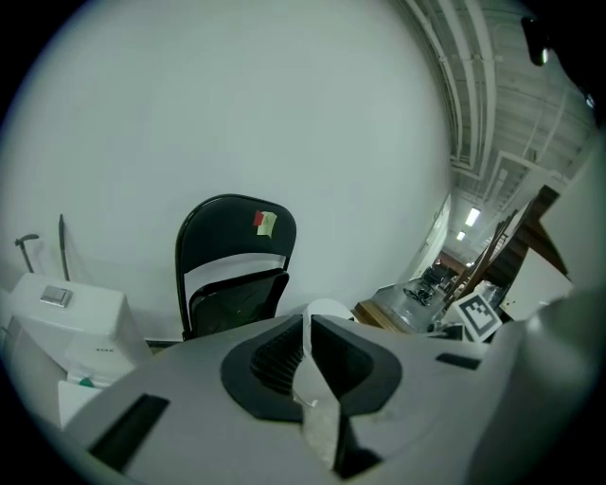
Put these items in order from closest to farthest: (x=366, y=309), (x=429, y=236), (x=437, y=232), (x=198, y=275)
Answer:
(x=198, y=275) → (x=366, y=309) → (x=429, y=236) → (x=437, y=232)

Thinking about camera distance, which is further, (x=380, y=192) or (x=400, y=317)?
(x=400, y=317)

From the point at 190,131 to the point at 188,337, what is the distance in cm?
64.5

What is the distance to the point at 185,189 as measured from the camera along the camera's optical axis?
348mm

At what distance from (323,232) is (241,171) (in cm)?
48.4

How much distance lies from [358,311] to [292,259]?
57.09 inches

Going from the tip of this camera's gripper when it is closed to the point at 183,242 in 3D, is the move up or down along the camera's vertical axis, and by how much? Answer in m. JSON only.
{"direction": "up", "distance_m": 0.059}

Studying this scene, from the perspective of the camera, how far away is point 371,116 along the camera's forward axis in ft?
1.74

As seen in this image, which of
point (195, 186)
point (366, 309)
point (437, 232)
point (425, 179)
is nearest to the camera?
point (195, 186)

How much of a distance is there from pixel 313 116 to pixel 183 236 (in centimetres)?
57.3

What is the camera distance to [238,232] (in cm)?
40.2

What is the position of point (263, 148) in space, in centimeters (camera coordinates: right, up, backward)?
(-13.7, 31.8, -41.1)

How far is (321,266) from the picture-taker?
0.90 m

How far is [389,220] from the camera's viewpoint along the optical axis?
107.7cm

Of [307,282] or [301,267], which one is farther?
[307,282]

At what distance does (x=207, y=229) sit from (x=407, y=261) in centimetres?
268.3

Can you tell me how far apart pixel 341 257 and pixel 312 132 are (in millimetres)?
748

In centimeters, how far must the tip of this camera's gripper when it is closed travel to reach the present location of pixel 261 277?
44.4

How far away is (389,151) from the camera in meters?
0.70

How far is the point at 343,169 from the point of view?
61.1cm

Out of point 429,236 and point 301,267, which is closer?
point 301,267

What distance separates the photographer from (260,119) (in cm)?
35.7

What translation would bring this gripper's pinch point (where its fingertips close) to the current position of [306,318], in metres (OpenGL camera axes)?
(-0.003, -0.351, -0.616)

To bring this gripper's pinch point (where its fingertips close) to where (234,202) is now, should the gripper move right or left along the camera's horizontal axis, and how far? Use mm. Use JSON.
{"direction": "left", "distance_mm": 198}

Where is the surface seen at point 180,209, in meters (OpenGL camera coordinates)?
(-0.400, 0.111, -0.366)

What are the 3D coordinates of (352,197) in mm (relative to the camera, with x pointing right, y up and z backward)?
(257, 256, -737)

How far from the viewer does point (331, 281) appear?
3.474ft
